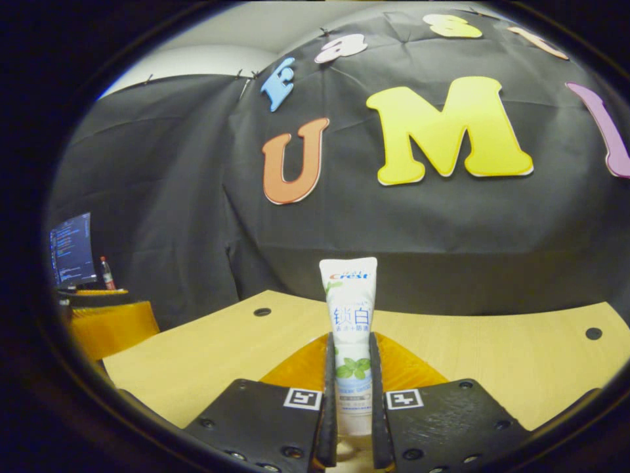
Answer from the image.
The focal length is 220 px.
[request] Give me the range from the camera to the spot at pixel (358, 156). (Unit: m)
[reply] 0.479 m.
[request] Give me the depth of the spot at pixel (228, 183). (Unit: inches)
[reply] 31.5 in.
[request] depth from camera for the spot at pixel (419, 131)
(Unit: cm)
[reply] 37.7 cm.
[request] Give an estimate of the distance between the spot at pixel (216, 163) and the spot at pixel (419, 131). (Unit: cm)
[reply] 77.6 cm.
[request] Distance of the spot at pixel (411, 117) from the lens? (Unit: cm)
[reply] 38.4 cm.
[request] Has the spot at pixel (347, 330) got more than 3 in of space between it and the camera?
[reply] Yes.
